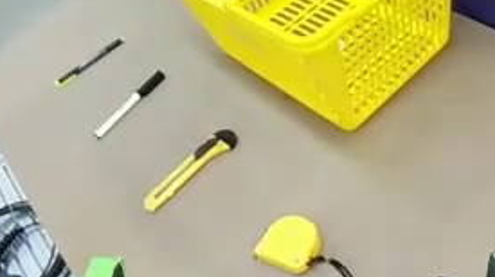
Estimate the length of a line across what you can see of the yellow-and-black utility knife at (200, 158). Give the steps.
Real span ≈ 14.2 cm
Edges: (144, 204), (233, 133)
Apparent span = √((233 - 144)² + (204 - 133)²) = 114 px
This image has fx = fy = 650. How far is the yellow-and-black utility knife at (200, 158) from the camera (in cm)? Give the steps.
Distance = focal length · real span / apparent span = 650 · 14.2 / 114 = 81.0 cm
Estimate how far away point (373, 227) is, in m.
0.677
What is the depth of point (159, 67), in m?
0.978
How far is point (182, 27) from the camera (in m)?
1.031
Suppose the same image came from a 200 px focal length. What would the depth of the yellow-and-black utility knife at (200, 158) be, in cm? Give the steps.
Distance = focal length · real span / apparent span = 200 · 14.2 / 114 = 24.9 cm
